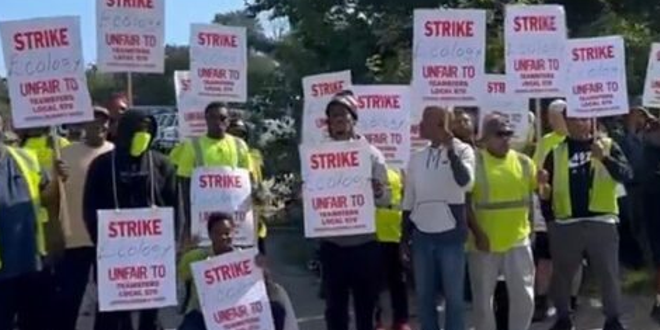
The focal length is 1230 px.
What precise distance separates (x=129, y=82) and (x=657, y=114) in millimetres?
5576

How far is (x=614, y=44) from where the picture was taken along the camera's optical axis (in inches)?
377

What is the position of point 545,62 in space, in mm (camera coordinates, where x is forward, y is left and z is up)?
(9649, -1699, 808)

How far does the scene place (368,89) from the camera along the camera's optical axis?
9.45m

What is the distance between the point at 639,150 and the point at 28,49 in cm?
505

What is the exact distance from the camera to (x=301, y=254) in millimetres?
15272

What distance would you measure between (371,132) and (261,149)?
673cm

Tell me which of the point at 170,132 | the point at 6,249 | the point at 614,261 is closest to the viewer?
the point at 6,249

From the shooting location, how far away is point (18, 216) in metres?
7.64

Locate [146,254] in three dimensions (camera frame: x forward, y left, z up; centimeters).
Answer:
(789, 116, -57)

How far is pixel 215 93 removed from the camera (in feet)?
32.3

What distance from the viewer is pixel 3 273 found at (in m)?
7.61

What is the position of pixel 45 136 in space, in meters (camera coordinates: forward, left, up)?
(10.42, 2.37, 0.23)

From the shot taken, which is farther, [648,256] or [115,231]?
[648,256]

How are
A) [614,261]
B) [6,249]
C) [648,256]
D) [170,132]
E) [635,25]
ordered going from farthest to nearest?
[170,132], [635,25], [648,256], [614,261], [6,249]

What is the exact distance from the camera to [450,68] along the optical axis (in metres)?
9.57

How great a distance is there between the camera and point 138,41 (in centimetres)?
905

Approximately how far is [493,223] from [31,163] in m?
3.13

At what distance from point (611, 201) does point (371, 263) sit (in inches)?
88.2

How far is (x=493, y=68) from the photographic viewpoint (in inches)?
494

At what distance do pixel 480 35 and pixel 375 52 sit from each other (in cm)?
700

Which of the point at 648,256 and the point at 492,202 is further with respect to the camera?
the point at 648,256

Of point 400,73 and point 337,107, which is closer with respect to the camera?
point 337,107
